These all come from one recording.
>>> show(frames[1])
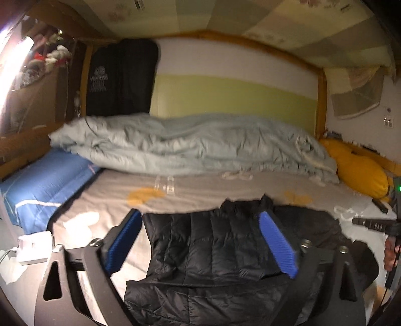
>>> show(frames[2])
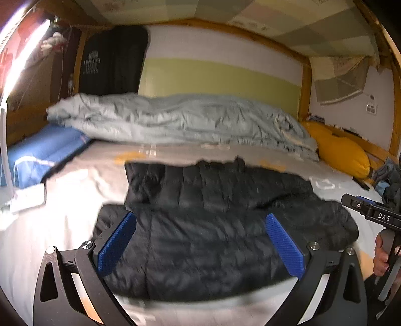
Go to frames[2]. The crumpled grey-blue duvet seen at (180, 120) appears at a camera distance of 0.76 meters.
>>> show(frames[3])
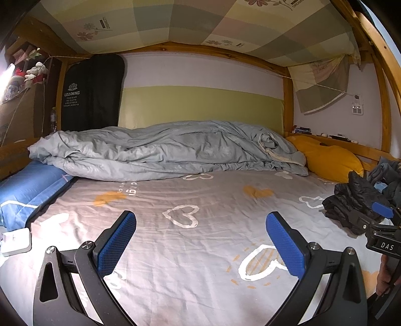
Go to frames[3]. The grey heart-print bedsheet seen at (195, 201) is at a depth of 0.55 meters.
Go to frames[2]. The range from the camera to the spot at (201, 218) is 0.23 meters.
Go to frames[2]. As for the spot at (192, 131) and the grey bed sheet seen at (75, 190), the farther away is the spot at (192, 131).
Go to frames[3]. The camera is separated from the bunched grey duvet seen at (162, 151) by 0.76 meters.
